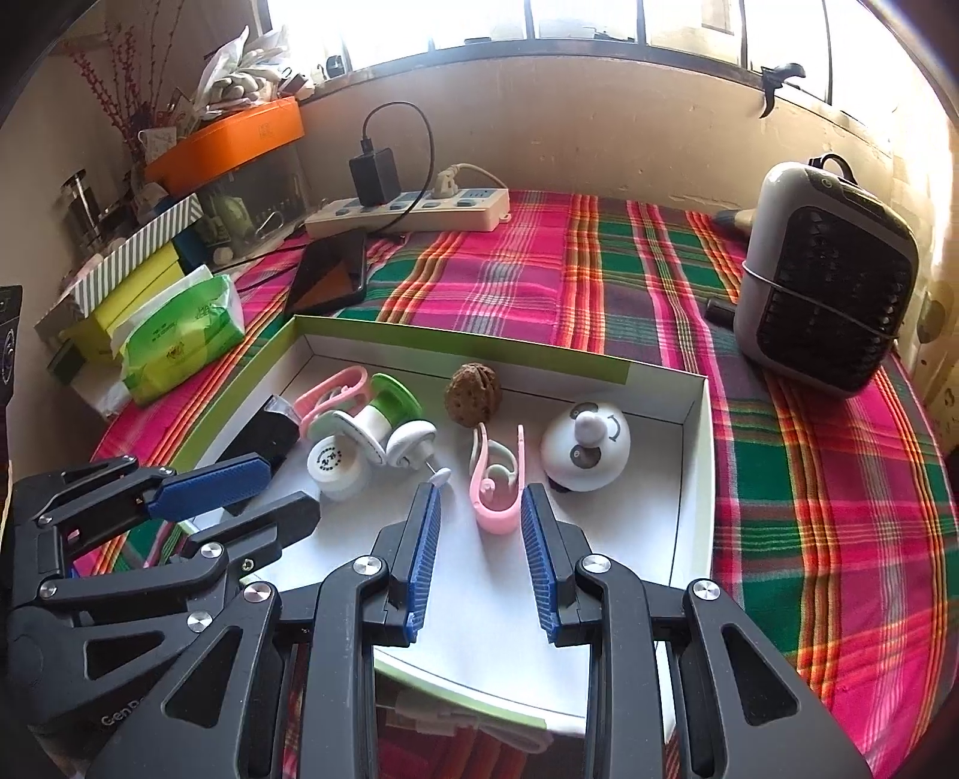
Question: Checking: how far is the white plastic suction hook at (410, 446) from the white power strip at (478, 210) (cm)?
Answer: 27.2

